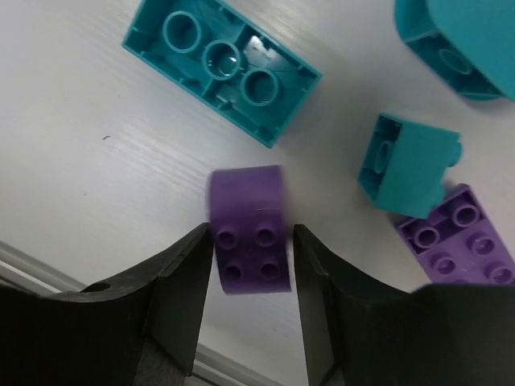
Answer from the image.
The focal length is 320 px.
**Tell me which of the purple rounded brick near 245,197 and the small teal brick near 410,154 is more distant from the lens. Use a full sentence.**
Of the pair the purple rounded brick near 245,197 and the small teal brick near 410,154, the one farther out is the purple rounded brick.

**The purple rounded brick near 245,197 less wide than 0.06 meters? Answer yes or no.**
Yes.

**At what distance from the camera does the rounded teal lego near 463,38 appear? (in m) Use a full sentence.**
The rounded teal lego near 463,38 is at a depth of 0.092 meters.

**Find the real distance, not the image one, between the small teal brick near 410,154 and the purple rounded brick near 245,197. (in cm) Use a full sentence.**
The Euclidean distance from the small teal brick near 410,154 to the purple rounded brick near 245,197 measures 6.4 centimeters.

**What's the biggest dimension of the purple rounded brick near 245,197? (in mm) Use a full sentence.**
Taking its longest dimension, the purple rounded brick near 245,197 measures about 57 millimeters.

